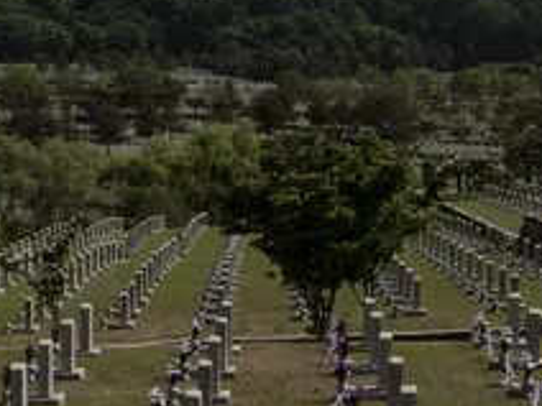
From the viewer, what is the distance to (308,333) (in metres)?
30.7

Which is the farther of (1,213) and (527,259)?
(1,213)

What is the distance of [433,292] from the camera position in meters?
37.7

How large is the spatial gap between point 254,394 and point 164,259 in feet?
86.5

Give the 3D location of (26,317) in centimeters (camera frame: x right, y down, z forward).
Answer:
(-511, 241, 3288)

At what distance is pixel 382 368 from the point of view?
882 inches

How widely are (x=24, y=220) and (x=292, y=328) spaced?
1853 inches

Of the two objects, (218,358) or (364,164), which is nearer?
(218,358)

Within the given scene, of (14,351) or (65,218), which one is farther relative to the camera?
(65,218)

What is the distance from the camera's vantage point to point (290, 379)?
23.5 meters

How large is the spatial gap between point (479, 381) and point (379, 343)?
1.52 m

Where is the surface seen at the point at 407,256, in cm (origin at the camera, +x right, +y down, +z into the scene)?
(399, 159, 4727)

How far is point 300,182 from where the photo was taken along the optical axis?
97.3 ft

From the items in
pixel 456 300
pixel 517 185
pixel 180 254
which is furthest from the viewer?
pixel 517 185

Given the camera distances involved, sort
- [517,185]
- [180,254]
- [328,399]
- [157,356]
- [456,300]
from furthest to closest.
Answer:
[517,185] > [180,254] > [456,300] > [157,356] > [328,399]

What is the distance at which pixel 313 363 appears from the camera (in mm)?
25171

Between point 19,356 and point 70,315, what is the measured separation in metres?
7.85

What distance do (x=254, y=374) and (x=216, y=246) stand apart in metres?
34.3

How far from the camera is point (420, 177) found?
115ft

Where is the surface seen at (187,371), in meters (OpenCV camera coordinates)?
(-1.16, 2.36, 22.11)

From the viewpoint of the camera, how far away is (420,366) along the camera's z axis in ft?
80.3

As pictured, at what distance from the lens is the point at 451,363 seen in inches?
981

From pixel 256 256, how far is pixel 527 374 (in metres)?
30.5
